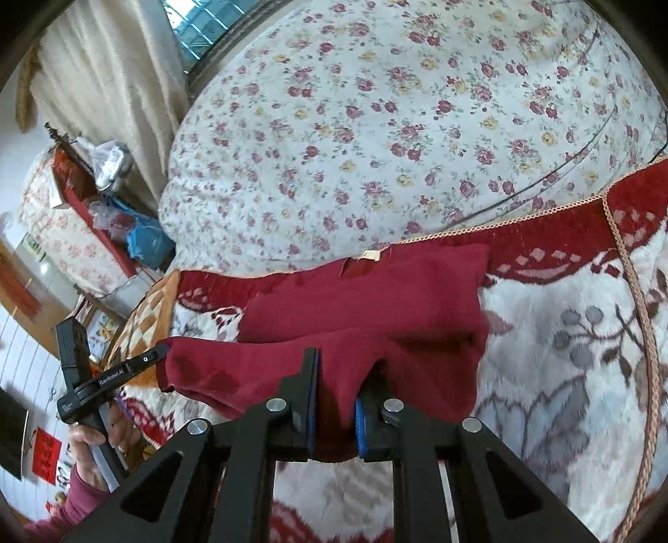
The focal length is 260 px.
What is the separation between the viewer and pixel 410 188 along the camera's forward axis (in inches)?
14.84

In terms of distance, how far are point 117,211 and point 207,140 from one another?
0.730 metres

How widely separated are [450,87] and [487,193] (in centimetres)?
18.9

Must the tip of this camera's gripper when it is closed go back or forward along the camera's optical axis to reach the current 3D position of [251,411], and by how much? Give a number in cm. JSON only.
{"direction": "back", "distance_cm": 5.7}

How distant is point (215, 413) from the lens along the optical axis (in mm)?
367

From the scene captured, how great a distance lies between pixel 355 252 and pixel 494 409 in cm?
37.2

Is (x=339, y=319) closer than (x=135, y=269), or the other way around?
(x=339, y=319)

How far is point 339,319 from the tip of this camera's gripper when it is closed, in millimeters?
213

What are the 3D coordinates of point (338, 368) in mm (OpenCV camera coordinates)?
(3, 32, 98)

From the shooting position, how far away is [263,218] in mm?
566

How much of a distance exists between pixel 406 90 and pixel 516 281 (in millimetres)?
342

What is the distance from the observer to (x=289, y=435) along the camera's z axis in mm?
67

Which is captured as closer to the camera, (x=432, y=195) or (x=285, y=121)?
(x=432, y=195)

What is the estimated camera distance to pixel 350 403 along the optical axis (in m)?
0.083

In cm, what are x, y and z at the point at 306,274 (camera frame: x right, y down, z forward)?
(-4.8, -2.7, 51.6)

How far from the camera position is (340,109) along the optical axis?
0.377 metres

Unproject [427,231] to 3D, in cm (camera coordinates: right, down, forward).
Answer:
(16.3, -9.3, 39.8)

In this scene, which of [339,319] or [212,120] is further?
[212,120]

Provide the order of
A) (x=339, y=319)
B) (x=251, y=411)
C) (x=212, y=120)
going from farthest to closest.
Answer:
(x=212, y=120) → (x=339, y=319) → (x=251, y=411)

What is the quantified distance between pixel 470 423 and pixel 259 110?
1.948ft

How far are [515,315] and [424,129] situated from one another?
1.014 ft

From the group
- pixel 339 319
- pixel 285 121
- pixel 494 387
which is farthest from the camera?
pixel 285 121

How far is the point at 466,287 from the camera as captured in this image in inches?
10.33

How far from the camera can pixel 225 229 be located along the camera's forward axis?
0.649 meters

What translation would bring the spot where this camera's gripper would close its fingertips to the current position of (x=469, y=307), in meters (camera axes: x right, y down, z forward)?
(0.149, -0.015, 0.116)

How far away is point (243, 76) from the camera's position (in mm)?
402

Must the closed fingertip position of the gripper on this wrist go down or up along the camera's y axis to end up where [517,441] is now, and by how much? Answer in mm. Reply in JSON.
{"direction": "down", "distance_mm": 92}
